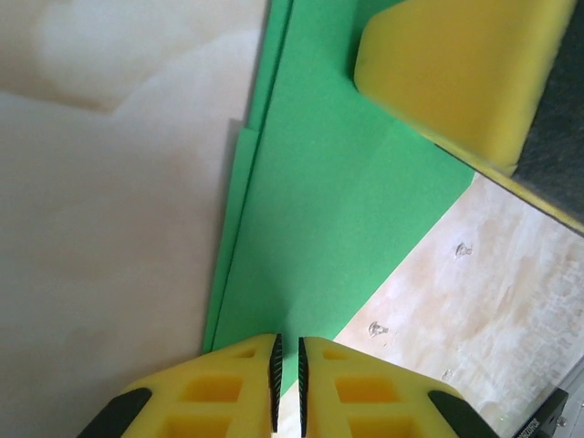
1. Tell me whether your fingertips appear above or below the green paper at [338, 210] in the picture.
Below.
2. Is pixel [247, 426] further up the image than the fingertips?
No.
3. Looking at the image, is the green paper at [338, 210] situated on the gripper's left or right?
Right.
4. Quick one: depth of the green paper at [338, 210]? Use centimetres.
9.3 cm.
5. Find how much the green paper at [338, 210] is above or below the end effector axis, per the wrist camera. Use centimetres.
Up 3.4 cm.
